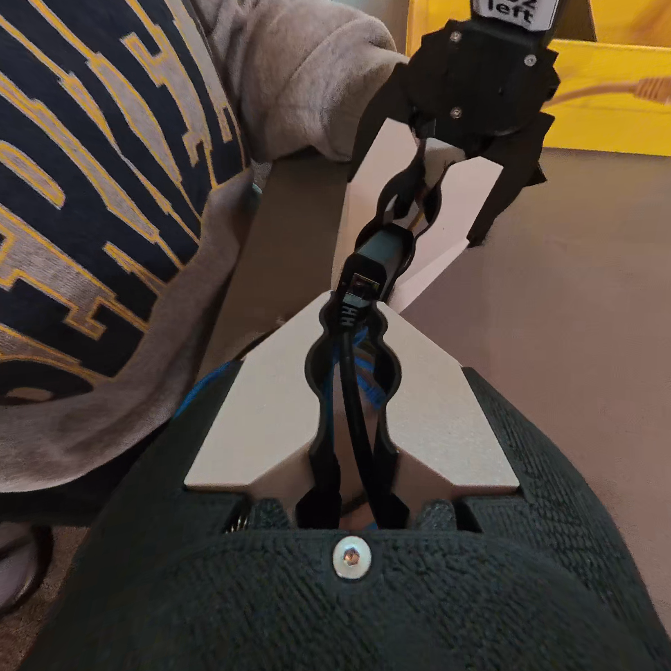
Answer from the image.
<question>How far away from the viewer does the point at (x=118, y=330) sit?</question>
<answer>9.3 inches.</answer>
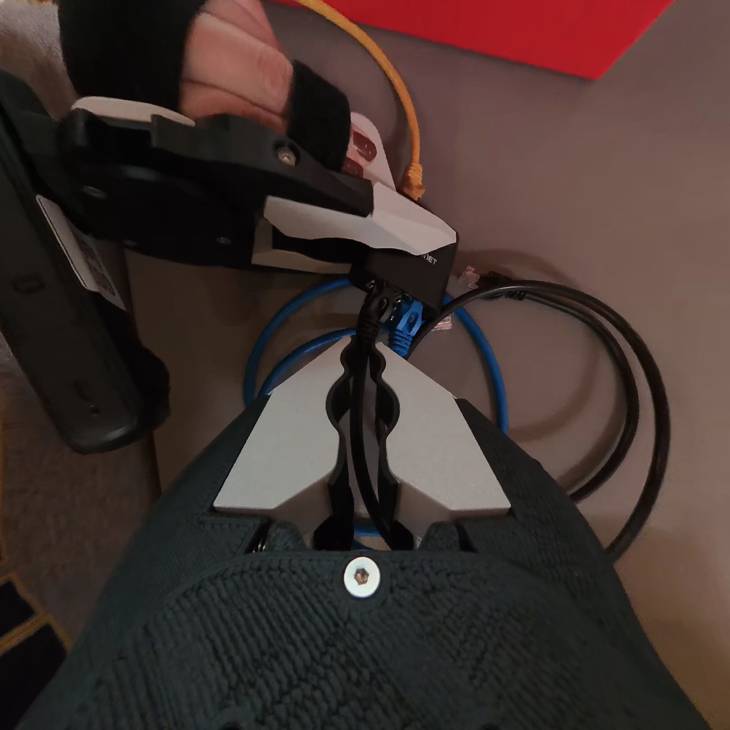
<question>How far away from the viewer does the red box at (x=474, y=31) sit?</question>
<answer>6.8 inches.</answer>
